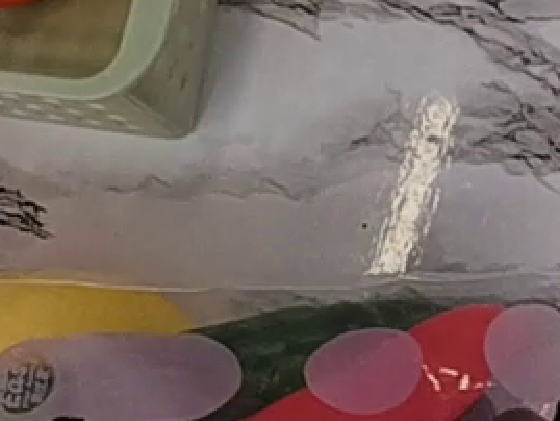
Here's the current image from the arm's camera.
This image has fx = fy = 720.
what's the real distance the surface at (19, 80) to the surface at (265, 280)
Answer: 106 millimeters
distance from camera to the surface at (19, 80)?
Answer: 170 millimeters
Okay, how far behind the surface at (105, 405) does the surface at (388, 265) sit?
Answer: 69 millimeters
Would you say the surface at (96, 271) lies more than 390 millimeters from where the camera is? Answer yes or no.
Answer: No
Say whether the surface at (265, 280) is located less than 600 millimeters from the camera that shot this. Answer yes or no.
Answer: Yes
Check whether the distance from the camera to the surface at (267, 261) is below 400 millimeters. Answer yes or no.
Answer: Yes
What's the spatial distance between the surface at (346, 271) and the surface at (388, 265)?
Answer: 14 millimeters
